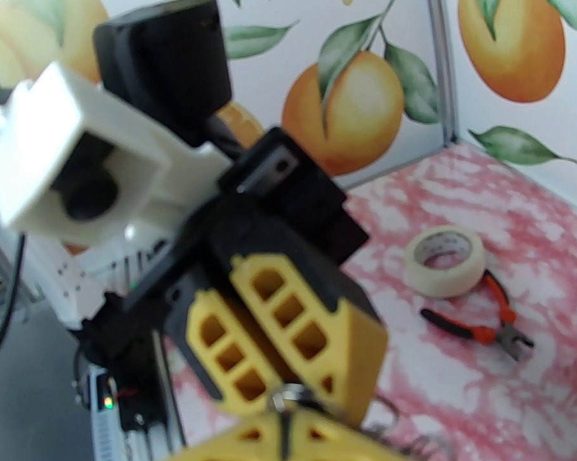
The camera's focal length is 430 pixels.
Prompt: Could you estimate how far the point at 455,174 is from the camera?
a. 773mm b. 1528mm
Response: a

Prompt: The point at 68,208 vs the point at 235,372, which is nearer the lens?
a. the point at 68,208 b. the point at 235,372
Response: a

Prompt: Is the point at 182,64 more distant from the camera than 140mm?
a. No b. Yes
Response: b

